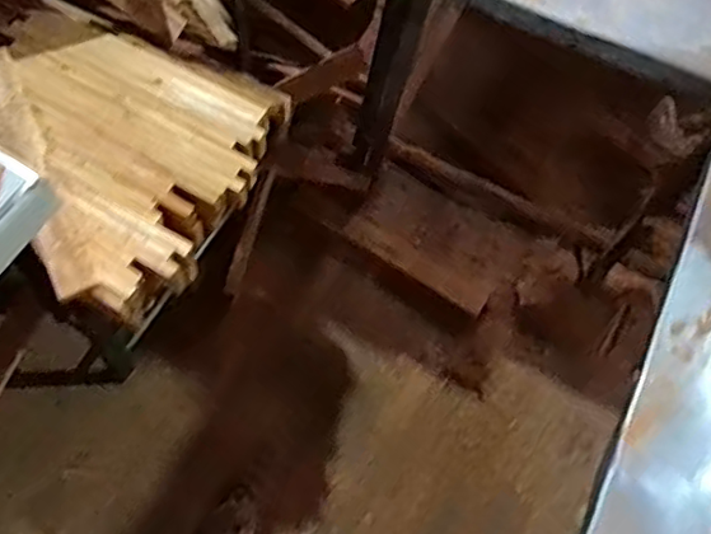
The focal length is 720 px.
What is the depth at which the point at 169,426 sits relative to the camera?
4.789ft

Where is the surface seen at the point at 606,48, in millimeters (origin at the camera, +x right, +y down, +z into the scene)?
(388, -344, 1143)

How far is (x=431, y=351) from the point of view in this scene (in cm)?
160.1

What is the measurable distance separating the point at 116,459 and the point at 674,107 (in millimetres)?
1512

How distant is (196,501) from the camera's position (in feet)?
4.633

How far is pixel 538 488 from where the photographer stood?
4.954 feet

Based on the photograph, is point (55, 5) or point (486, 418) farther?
point (486, 418)

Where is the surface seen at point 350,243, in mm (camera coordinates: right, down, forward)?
(-15, -57, 1660)

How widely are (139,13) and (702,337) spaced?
3.143 feet

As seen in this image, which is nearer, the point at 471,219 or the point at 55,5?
the point at 55,5

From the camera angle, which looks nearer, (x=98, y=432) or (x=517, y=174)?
(x=98, y=432)

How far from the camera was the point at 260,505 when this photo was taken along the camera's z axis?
140.4 centimetres

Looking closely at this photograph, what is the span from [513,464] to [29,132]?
1.098 metres

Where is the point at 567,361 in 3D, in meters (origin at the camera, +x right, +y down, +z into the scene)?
(0.439, 0.191, 1.613)

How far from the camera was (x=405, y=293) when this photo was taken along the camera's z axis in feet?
5.470

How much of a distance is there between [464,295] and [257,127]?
2.422 feet

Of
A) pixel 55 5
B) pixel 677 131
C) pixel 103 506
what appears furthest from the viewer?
pixel 677 131

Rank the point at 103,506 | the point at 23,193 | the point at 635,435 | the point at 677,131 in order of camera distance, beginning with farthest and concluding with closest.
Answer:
the point at 677,131, the point at 103,506, the point at 635,435, the point at 23,193

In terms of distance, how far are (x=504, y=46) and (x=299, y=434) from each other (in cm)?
109.9

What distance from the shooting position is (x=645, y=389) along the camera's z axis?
91.8cm

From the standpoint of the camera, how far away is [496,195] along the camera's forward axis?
1.643 m

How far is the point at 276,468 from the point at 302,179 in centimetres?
61.7

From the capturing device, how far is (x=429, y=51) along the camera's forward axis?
1662mm
